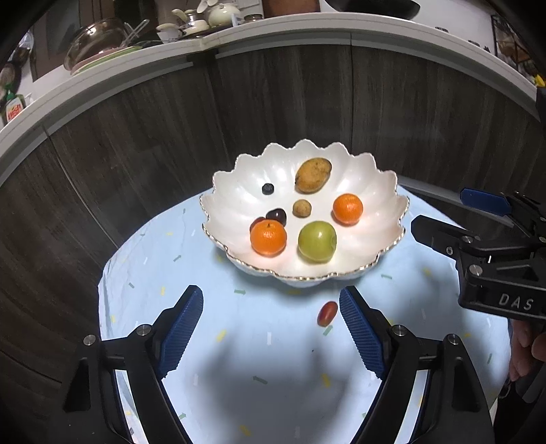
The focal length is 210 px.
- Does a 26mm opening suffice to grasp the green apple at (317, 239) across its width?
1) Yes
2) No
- 2)
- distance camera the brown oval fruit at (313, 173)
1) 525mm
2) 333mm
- 2)
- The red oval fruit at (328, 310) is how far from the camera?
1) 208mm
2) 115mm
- 1)
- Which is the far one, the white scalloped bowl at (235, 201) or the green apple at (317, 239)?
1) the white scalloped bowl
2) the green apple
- 1)
